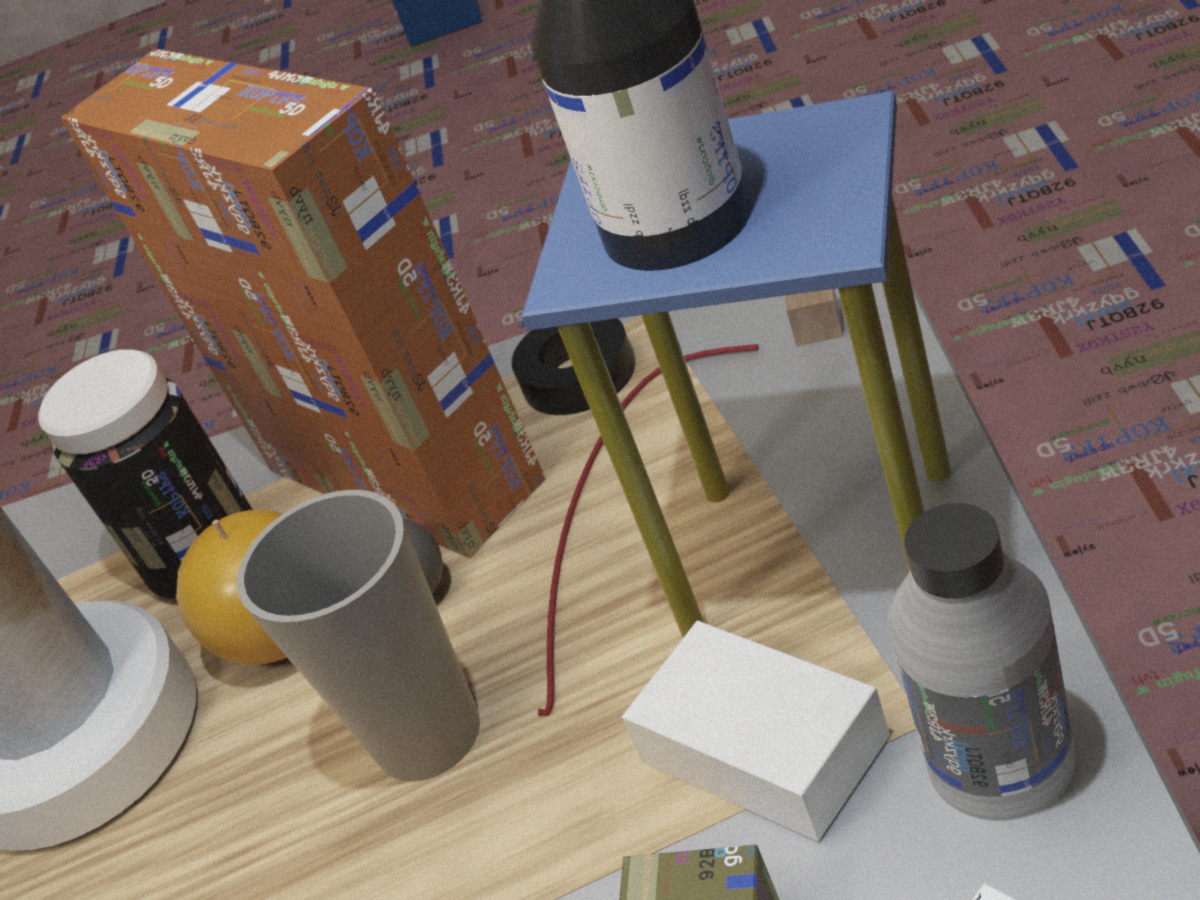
### How big is the depth gap between the jar seen at x=139, y=460 and the bottle seen at x=981, y=668?
around 0.22m

### What's the distance to the box seen at x=312, y=284 from the camera position?
around 0.66m

### What's nearer the camera in this picture, point x=248, y=19 or point x=481, y=262?
point x=481, y=262

